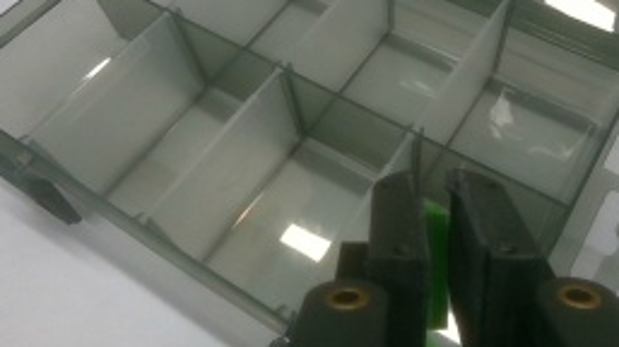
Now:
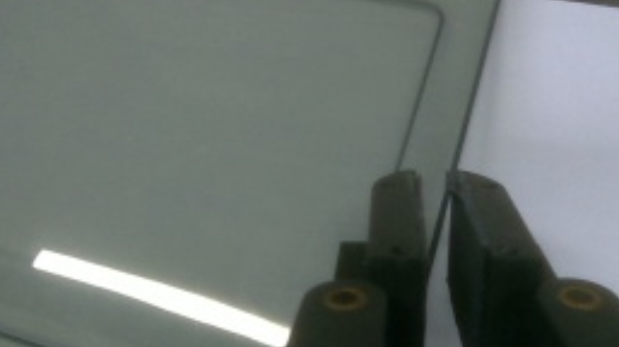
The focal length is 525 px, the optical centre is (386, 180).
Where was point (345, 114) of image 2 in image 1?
out of view
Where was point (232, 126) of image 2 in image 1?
out of view
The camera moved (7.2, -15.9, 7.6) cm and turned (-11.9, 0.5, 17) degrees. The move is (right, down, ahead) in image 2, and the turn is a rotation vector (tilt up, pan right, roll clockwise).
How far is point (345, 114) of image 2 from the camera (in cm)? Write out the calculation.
In image 1: out of view, so can't triangulate
Depth by eye ≈ 12.9 cm
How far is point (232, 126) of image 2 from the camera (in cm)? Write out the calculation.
In image 1: out of view, so can't triangulate
Depth by eye ≈ 13.4 cm
